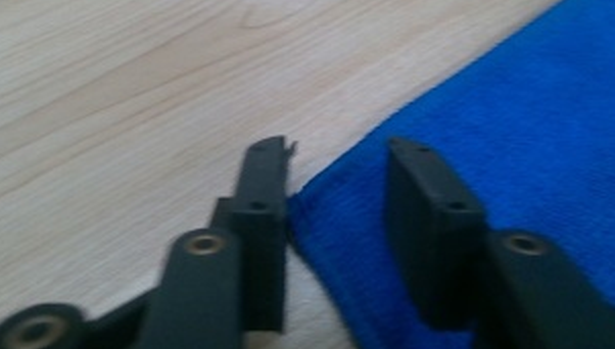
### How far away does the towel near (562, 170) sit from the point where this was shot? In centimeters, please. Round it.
Depth: 10cm.

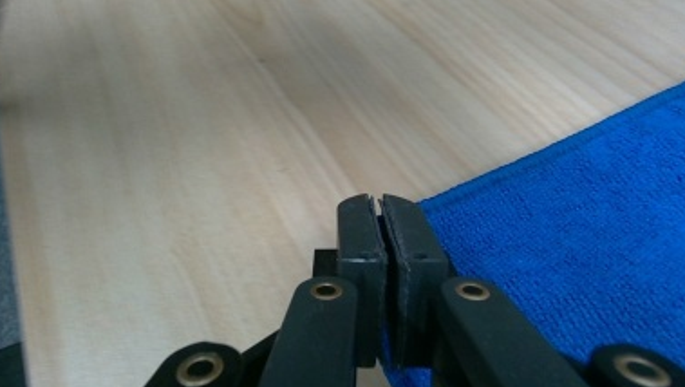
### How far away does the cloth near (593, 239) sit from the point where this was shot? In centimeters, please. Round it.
Depth: 13cm.

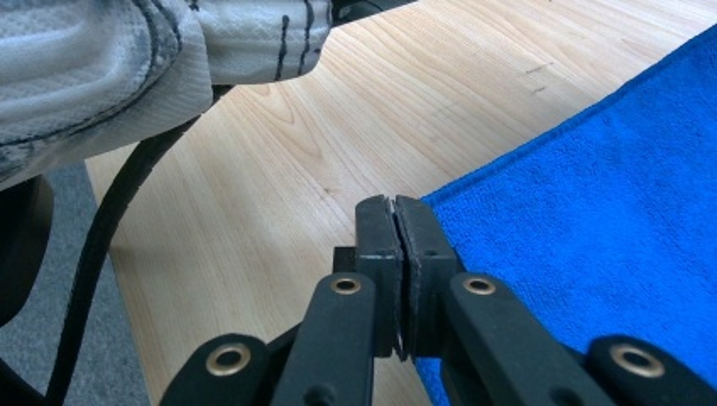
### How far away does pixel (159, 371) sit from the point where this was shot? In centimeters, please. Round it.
Depth: 16cm.

